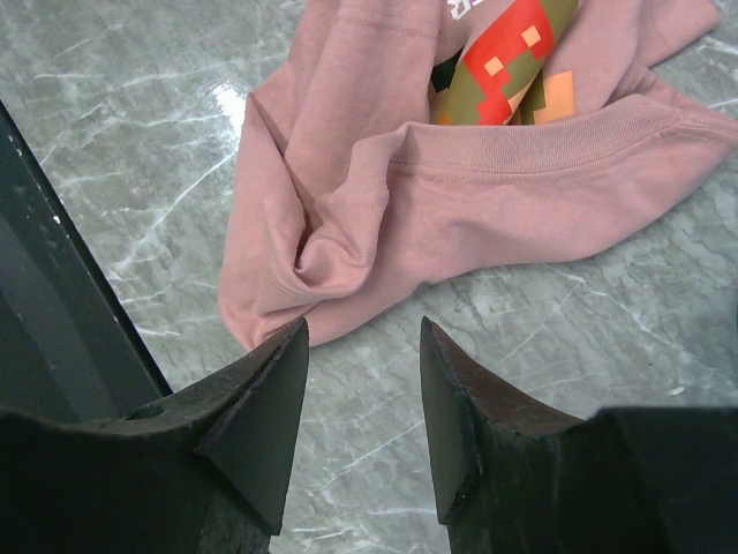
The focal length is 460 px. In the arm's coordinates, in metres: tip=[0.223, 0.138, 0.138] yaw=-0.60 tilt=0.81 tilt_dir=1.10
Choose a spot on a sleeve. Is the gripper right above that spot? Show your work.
Sleeve: pixel (672, 23)
Where the gripper would land: (395, 296)
Error right in the image ≈ 0.147 m
Error up in the image ≈ 0.145 m
Image right, in the arm's axes = (cos(yaw), sin(yaw)) = (cos(-0.60), sin(-0.60)) = (0.825, -0.565)
Image up, in the arm's axes = (-sin(yaw), cos(yaw)) = (0.565, 0.825)
Move = error right · image right + error up · image up = 0.147 · (0.825, -0.565) + 0.145 · (0.565, 0.825) = (0.203, 0.037) m
Goal = tip + move = (0.223, 0.138) + (0.203, 0.037) = (0.426, 0.175) m
Length of the move = √(0.203² + 0.037²) = 0.206 m
Lined up (within 0.02 m)? 0.206 ≥ 0.02, so no
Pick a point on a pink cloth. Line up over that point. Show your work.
Pink cloth: pixel (364, 202)
Where the gripper would land: (395, 296)
Error right in the image ≈ -0.010 m
Error up in the image ≈ 0.048 m
Image right, in the arm's axes = (cos(yaw), sin(yaw)) = (cos(-0.60), sin(-0.60)) = (0.825, -0.565)
Image up, in the arm's axes = (-sin(yaw), cos(yaw)) = (0.565, 0.825)
Move = error right · image right + error up · image up = -0.010 · (0.825, -0.565) + 0.048 · (0.565, 0.825) = (0.019, 0.045) m
Goal = tip + move = (0.223, 0.138) + (0.019, 0.045) = (0.242, 0.183) m
Length of the move = √(0.019² + 0.045²) = 0.049 m
Already lined up (within 0.02 m)? 0.049 ≥ 0.02, so no
